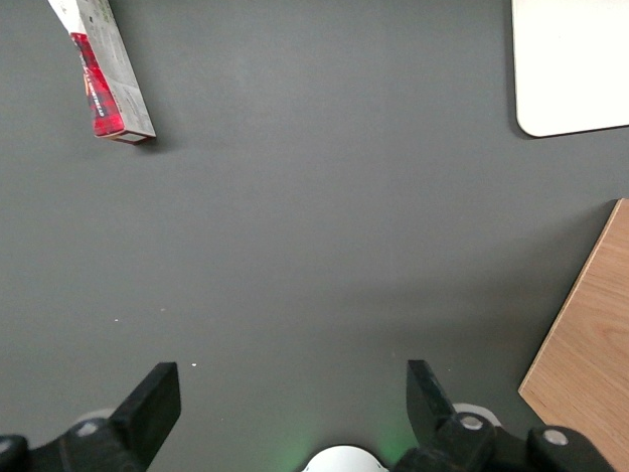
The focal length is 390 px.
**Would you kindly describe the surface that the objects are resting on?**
The objects are resting on a plain, smooth grey surface.

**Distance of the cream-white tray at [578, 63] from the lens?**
563 millimeters

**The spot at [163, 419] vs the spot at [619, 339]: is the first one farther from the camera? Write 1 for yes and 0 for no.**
0

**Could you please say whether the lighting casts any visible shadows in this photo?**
Yes, soft shadows are visible, including a broad one beside the wood-grained object on the right.

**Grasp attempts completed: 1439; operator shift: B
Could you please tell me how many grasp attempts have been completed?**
1439 grasp attempts

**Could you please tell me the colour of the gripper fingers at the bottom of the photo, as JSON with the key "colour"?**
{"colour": "black"}

